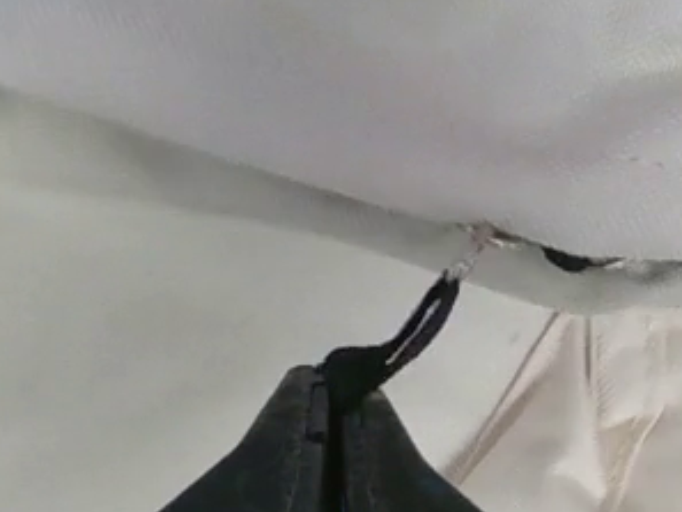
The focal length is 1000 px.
Tell me the distance between the camera and the spot at pixel (x=177, y=42). (Unit: mm)
=> 206 mm
Quick one: the spot at pixel (x=249, y=451) nearer the lens than the spot at pixel (x=490, y=148)? Write 1 for yes and 0 for no.
=> 1
What distance separates the spot at pixel (x=336, y=145) from the camera in mm?
=> 206 mm
What's the as-the-crow-flies distance from the spot at pixel (x=249, y=451) to the spot at pixel (x=118, y=396) in mm?
=> 145 mm
The spot at pixel (x=177, y=42) and the spot at pixel (x=598, y=262): distance in mm?
=> 98 mm
Can you tell me which is farther away, the spot at pixel (x=118, y=396) or the spot at pixel (x=598, y=262)?
=> the spot at pixel (x=118, y=396)
How far is the spot at pixel (x=572, y=136) to the spot at pixel (x=490, y=148) in mm?
=> 16 mm
How far off is the spot at pixel (x=572, y=136) from whoever took this picture in mm?
=> 193 mm
